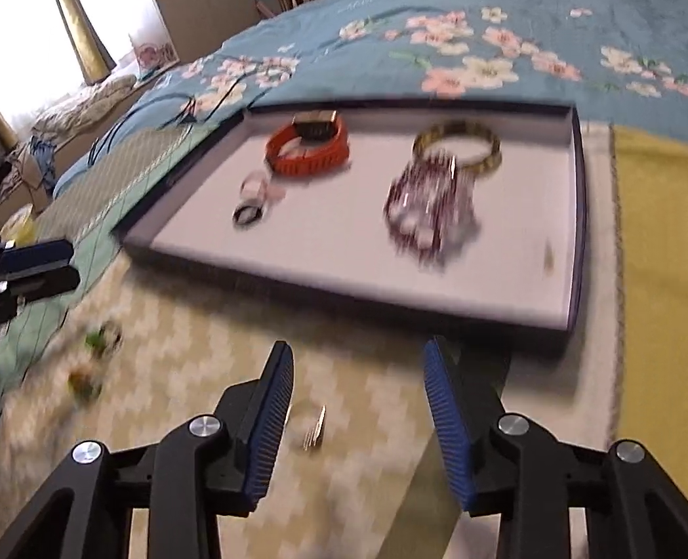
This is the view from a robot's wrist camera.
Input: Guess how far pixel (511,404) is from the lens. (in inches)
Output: 5.8 in
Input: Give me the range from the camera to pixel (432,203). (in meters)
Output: 0.225 m
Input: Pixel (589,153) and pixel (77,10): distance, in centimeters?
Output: 274.3 cm
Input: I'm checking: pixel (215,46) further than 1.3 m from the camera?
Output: yes
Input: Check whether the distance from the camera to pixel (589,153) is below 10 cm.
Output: no
